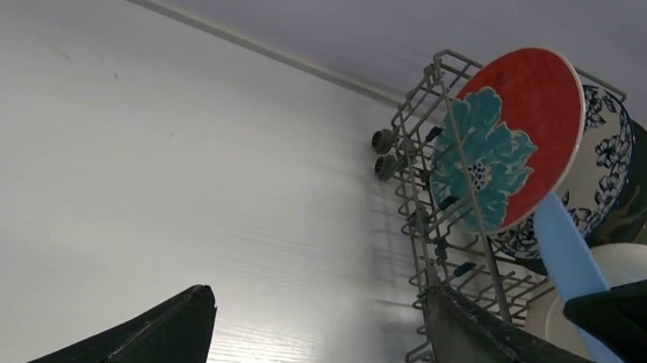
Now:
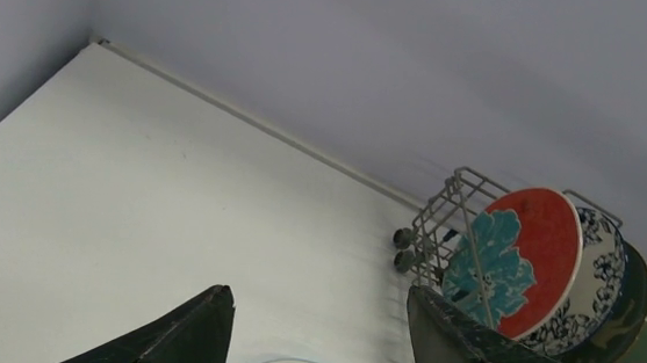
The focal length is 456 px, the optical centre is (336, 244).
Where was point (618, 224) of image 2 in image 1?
[622, 98]
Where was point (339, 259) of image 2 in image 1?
[312, 174]
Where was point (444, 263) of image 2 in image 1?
[430, 165]
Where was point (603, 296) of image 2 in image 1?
[606, 186]
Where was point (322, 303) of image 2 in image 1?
[297, 227]
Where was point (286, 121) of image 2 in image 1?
[233, 17]
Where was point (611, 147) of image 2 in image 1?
[614, 6]
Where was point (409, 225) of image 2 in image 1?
[388, 125]
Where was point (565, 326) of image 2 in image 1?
hidden
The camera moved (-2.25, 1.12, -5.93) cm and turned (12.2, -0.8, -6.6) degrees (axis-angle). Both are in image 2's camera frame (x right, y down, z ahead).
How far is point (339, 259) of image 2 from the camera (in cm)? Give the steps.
Same point in image 1: (312, 174)
Lens distortion: small
Without the rotation = (312, 174) rotated by (-12.2, 0.8, 6.6) degrees = (321, 270)
Parallax in x = 321 - 339 = -18 px
Pixels from centre = 321 - 336 = -15 px
Depth = (focal length * move right - pixels from centre * move ahead) / parallax = (456 * (-2.25) - (-15) * (-5.93)) / (-18) = (-1026 - 88.95) / (-18) = -1114.95 / (-18) = 61.9 cm
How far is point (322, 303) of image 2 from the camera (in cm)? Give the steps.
Same point in image 1: (297, 227)
Lens distortion: small
Without the rotation = (297, 227) rotated by (-12.2, 0.8, 6.6) degrees = (300, 321)
Parallax in x = 300 - 322 = -22 px
Pixels from centre = 300 - 336 = -36 px
Depth = (focal length * move right - pixels from centre * move ahead) / parallax = (456 * (-2.25) - (-36) * (-5.93)) / (-22) = (-1026 - 213.48) / (-22) = -1239.48 / (-22) = 56.3 cm
